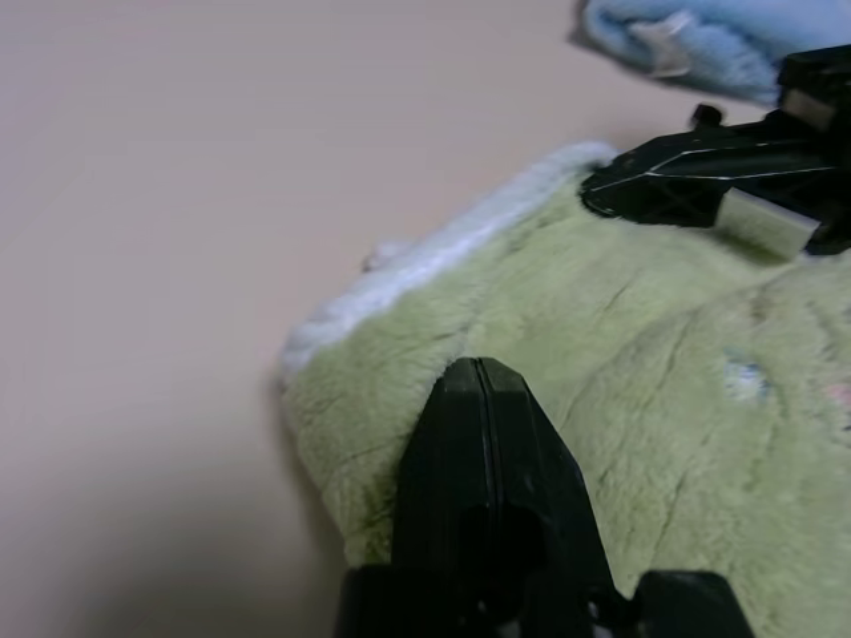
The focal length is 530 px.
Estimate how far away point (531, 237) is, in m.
0.20
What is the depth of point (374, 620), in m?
0.07
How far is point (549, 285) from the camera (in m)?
0.18
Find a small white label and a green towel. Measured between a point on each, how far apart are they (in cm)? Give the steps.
Small white label: pixel (749, 218), depth ≈ 17.2 cm
Green towel: pixel (684, 358), depth ≈ 15.9 cm
Offset across the image ≈ 5.3 cm
Depth offset = 17.2 − 15.9 = 1.3 cm
Straight-line distance = √(offset across the image² + depth offset²) = √(5.3² + 1.3²) = 5.5 cm
